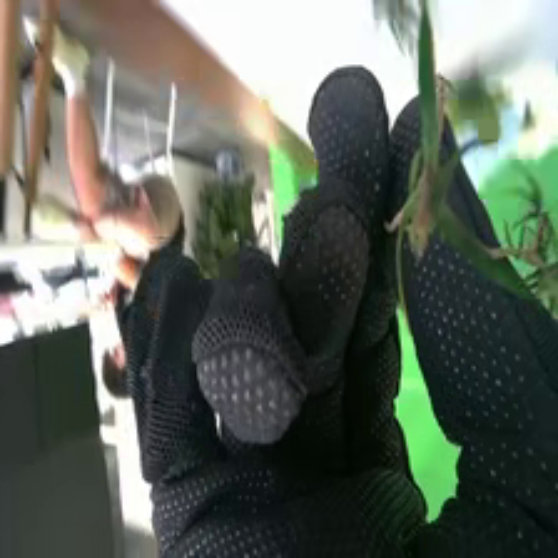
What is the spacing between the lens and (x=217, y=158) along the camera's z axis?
9.573ft

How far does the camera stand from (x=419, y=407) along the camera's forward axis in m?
1.083

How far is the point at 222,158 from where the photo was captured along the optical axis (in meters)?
2.893

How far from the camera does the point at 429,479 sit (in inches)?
41.81

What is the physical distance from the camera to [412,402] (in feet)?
3.591

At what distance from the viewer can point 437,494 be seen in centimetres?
105.2

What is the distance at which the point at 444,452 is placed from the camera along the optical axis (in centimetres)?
104.5
